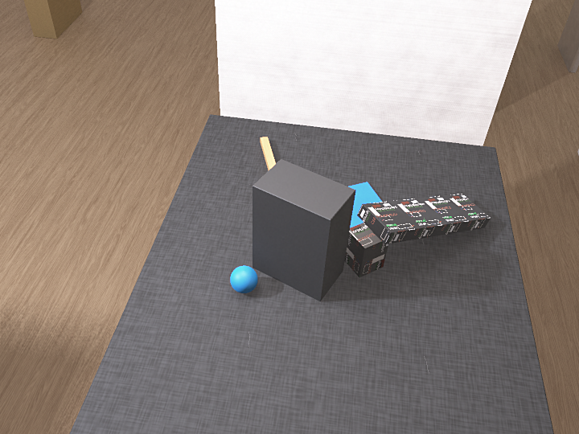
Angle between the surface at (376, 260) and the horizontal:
90°
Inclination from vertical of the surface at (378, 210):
72°
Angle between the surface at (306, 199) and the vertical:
90°
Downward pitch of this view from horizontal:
43°
